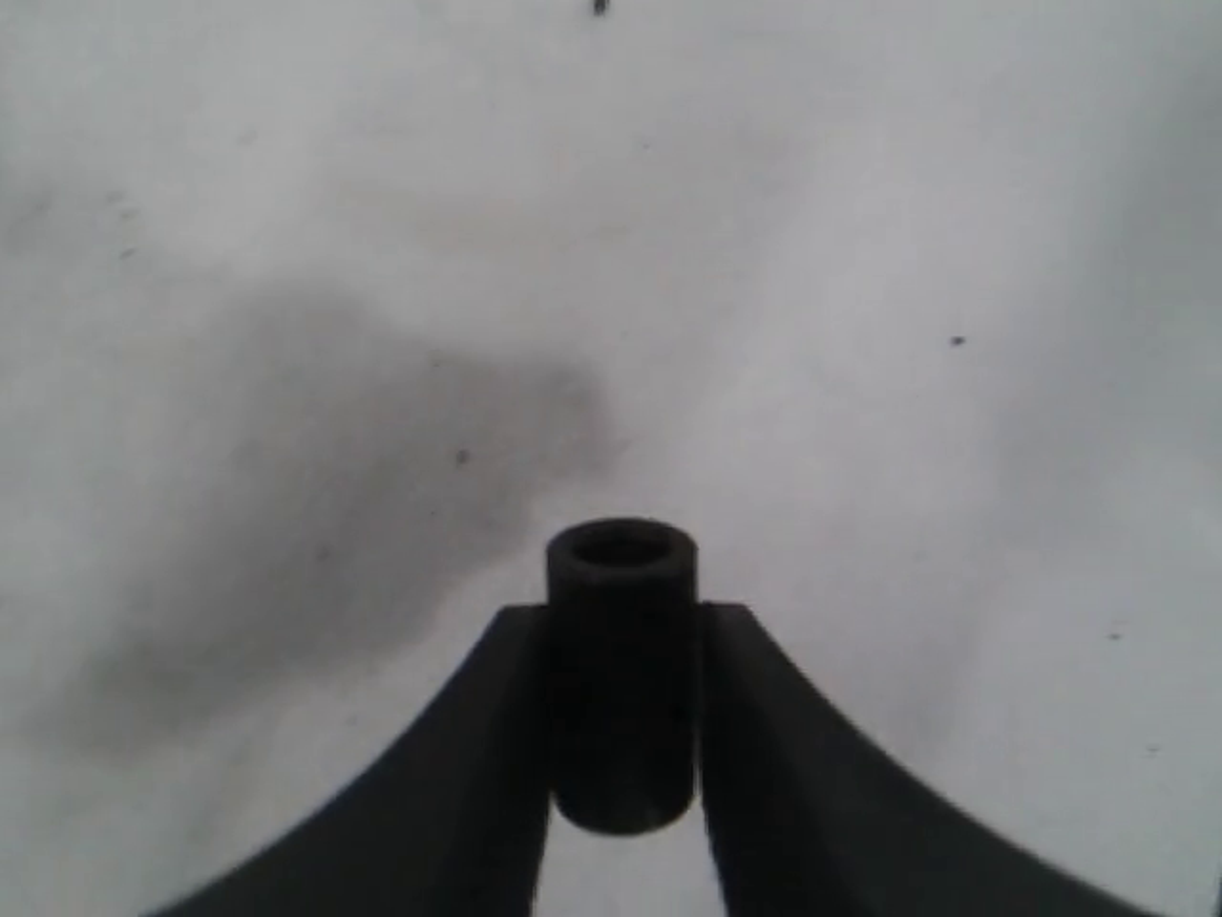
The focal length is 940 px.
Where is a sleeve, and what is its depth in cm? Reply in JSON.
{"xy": [621, 736], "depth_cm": 11.0}
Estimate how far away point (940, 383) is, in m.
0.210
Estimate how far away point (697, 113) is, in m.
0.188
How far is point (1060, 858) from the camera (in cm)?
22.4
